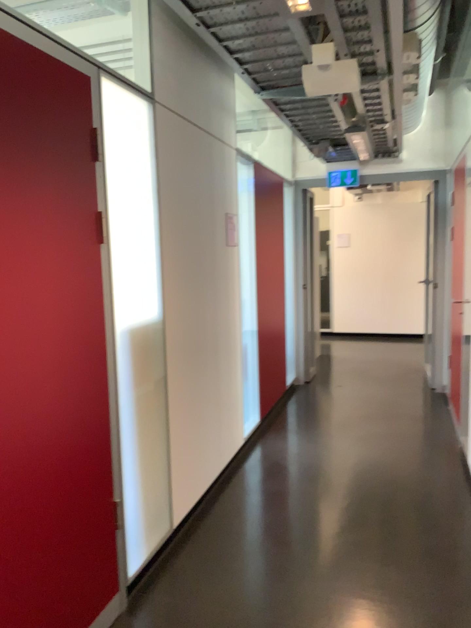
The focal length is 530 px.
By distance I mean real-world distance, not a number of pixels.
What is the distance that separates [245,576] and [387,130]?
10.4 feet

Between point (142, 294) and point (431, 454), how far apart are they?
2.49 meters

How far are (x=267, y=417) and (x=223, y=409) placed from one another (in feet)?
4.11

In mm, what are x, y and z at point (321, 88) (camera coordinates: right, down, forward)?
(412, -1086, 2561)

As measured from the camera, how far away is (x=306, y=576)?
92.4 inches

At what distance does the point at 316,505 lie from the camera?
2.98 metres

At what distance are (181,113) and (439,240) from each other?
3.02 meters

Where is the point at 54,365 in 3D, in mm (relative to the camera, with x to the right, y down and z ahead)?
(-598, 175, 1730)

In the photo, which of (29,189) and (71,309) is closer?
(29,189)

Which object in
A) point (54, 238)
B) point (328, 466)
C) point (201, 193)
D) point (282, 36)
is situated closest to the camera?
point (54, 238)

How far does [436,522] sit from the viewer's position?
2783 mm

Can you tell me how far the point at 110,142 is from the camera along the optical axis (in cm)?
206

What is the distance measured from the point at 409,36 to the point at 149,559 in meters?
2.64

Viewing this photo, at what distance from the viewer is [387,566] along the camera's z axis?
2402 mm

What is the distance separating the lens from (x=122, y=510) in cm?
217

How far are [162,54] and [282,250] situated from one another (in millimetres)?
2670

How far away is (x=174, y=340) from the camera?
8.75 ft

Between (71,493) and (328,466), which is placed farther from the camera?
(328,466)

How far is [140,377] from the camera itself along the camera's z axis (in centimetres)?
232

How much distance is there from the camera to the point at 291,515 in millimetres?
2881

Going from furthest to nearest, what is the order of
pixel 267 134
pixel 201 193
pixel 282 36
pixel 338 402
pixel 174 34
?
pixel 338 402
pixel 267 134
pixel 201 193
pixel 174 34
pixel 282 36

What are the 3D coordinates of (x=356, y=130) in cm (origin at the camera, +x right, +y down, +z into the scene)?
(86, -131, 379)

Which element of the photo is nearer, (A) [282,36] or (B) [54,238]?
(B) [54,238]
